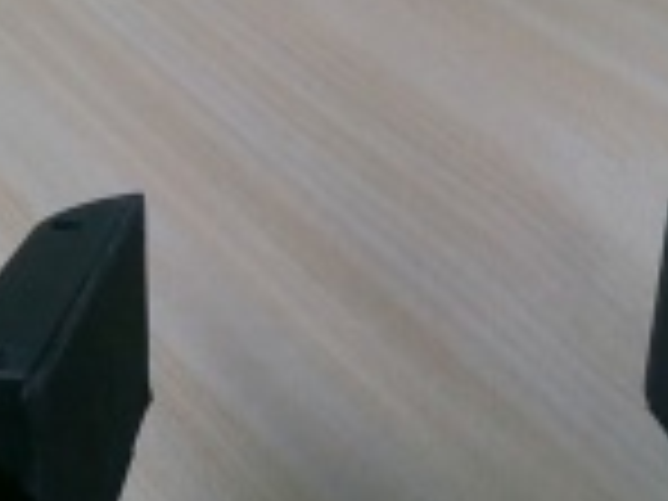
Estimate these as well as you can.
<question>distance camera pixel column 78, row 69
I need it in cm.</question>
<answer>16.6 cm</answer>
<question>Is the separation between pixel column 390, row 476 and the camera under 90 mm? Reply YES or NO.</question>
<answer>NO</answer>
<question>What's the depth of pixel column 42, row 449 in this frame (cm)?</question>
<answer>7.0 cm</answer>
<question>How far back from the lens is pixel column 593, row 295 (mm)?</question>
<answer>140 mm</answer>
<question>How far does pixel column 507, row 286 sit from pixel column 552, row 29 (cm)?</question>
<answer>4.9 cm</answer>
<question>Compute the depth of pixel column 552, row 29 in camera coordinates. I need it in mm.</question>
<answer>163 mm</answer>
